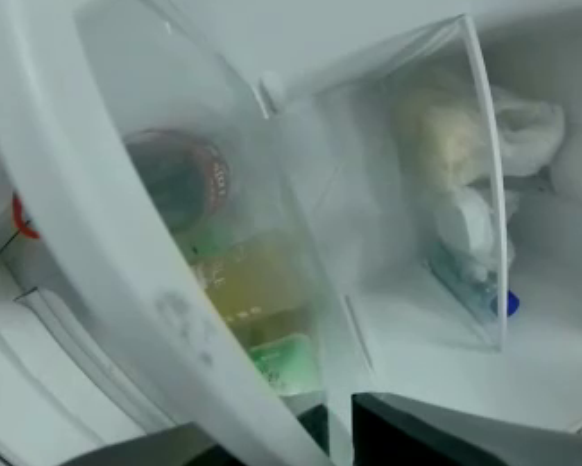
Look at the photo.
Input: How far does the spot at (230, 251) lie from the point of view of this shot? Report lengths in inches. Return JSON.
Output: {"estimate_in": 11.9}
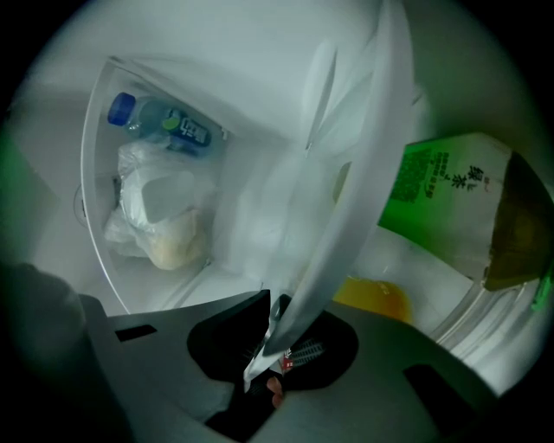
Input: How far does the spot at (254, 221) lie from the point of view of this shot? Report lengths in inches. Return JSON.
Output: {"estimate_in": 13.5}
